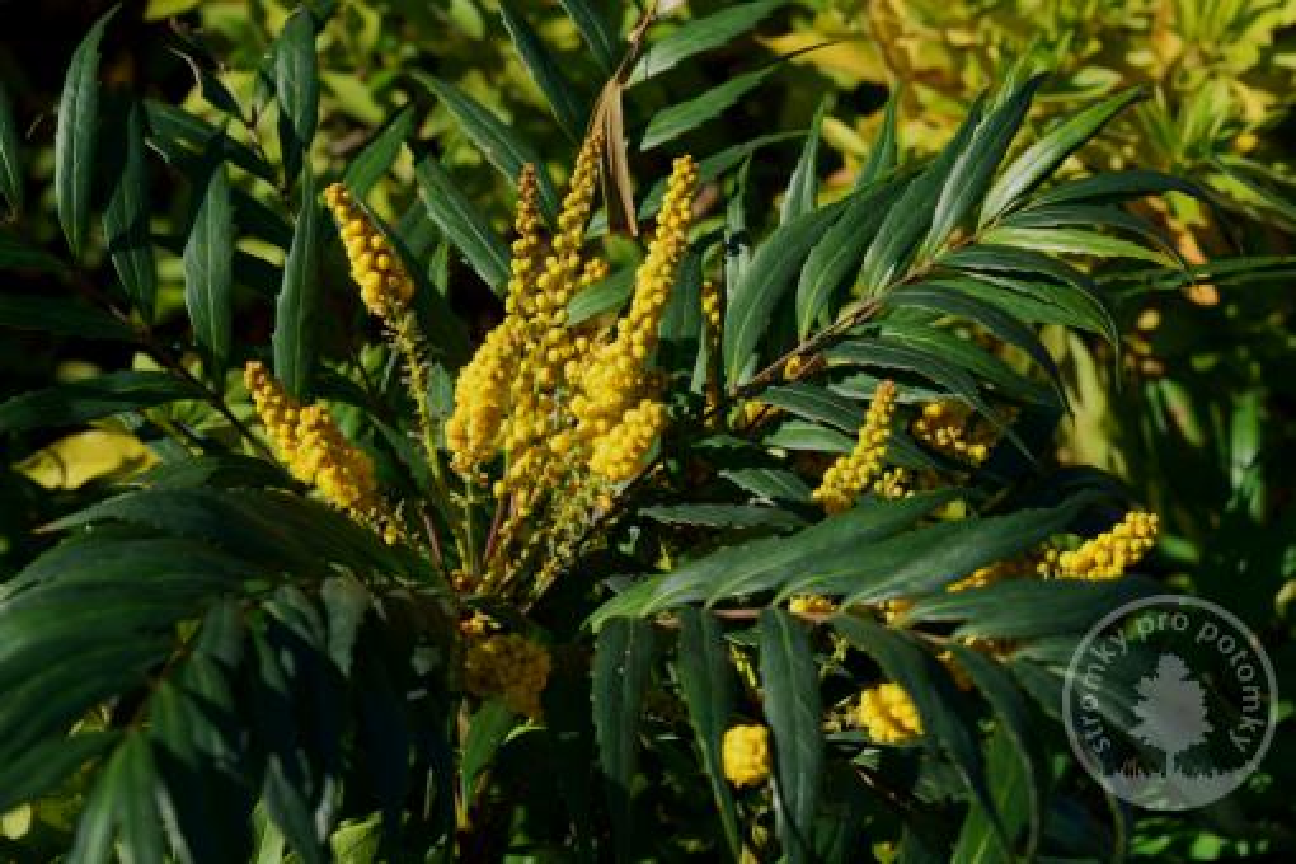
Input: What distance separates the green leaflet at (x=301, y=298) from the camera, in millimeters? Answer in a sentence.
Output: Along the camera's viewing axis, the green leaflet at (x=301, y=298) is 1044 millimeters out.
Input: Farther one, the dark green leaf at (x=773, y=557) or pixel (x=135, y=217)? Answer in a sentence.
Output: When the dark green leaf at (x=773, y=557) and pixel (x=135, y=217) are compared by camera distance, the farther is pixel (x=135, y=217).
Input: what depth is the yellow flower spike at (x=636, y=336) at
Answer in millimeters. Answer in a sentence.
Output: The estimated depth of the yellow flower spike at (x=636, y=336) from the camera is 954 millimeters.
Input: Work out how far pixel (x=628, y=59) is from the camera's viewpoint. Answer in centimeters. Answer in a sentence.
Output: From where the picture was taken, pixel (x=628, y=59) is about 116.2 centimeters away.
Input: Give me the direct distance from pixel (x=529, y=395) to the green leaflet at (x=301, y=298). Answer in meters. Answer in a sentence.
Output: Measured in 3D, the distance from pixel (x=529, y=395) to the green leaflet at (x=301, y=298) is 0.117 meters.
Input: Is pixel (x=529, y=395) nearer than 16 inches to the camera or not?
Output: No.
